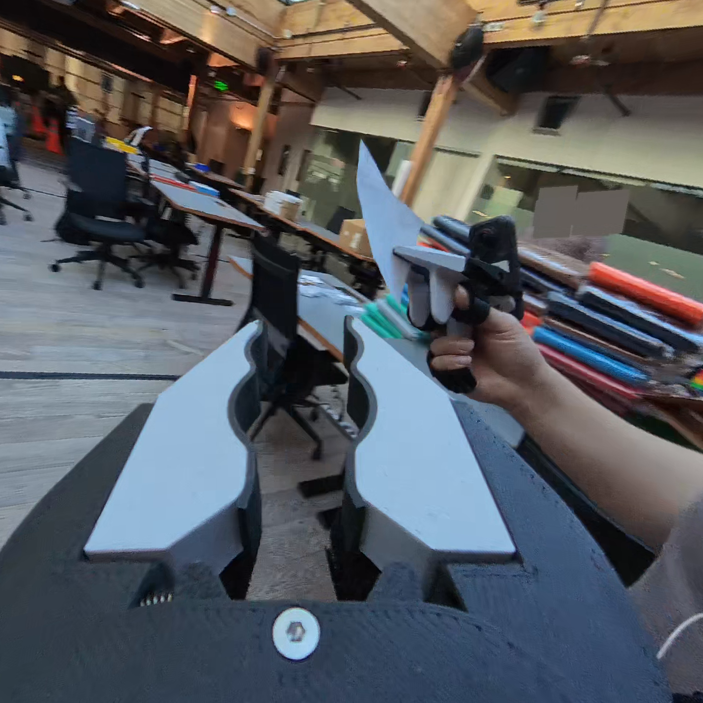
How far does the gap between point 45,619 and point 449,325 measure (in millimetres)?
370

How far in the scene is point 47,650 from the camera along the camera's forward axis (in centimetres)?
4.7

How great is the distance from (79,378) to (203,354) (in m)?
0.852

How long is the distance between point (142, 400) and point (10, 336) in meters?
0.870

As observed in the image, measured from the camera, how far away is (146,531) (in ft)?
0.205

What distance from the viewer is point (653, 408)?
0.950 meters

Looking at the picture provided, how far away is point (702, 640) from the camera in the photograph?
0.872ft

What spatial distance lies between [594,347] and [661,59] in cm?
508.4

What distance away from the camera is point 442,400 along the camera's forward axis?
0.318 feet

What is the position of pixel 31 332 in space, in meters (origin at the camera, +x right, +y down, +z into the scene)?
(-1.891, -0.109, 2.127)

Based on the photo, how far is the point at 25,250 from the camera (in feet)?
10.210

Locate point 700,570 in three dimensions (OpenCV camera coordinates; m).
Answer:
(0.232, 0.148, 0.293)

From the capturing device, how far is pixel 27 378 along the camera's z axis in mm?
1788

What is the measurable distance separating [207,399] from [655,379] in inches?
48.22

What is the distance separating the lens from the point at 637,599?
33.3cm

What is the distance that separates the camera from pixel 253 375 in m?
0.101

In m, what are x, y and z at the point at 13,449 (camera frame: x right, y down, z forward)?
(-1.339, 0.390, 1.407)

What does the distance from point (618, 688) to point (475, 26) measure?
18.034 ft
